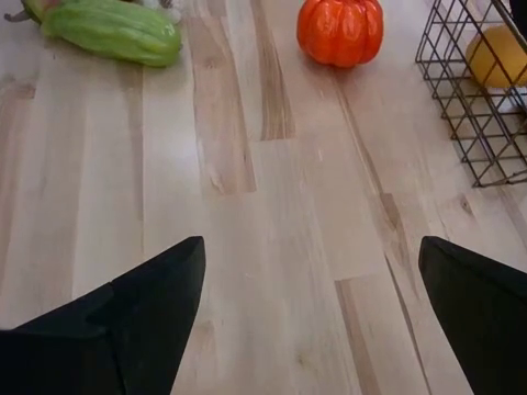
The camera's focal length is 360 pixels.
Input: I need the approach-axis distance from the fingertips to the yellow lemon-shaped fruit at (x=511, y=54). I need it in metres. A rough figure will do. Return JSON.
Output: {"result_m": 0.22}
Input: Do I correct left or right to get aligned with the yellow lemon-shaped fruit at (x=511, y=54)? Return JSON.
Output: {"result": "right"}
